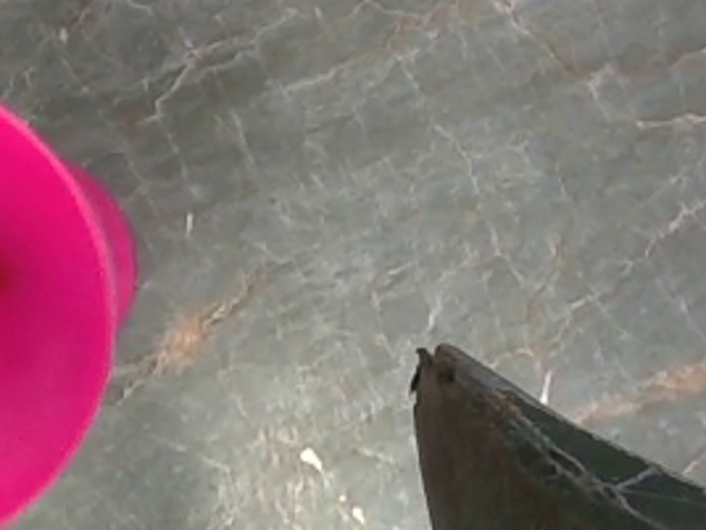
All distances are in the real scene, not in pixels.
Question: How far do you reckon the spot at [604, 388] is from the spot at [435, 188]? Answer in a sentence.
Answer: The distance separating the spot at [604, 388] and the spot at [435, 188] is roughly 8.6 cm.

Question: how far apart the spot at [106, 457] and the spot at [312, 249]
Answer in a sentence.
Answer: As the crow flies, the spot at [106, 457] to the spot at [312, 249] is 9.5 cm.

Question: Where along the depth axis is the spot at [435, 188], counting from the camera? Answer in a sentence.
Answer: By my estimate, the spot at [435, 188] is 34.0 cm from the camera.

